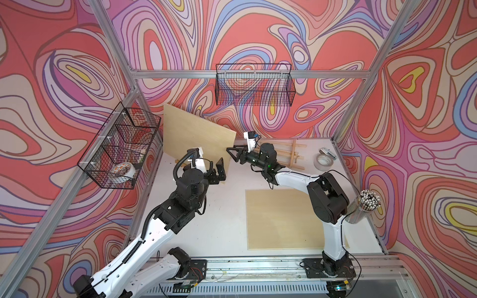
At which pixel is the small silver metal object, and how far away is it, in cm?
(324, 151), 112.8 cm
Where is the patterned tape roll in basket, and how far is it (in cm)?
(128, 169), 72.7 cm
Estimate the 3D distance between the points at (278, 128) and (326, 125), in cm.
31.4
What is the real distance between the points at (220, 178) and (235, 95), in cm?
58.2
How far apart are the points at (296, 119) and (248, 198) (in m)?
0.587
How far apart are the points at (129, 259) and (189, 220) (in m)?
0.155
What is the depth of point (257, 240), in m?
0.818
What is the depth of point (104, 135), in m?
0.712
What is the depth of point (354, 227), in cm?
86.6
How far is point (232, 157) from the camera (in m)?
0.819
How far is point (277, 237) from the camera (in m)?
0.832
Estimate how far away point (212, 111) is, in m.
1.099
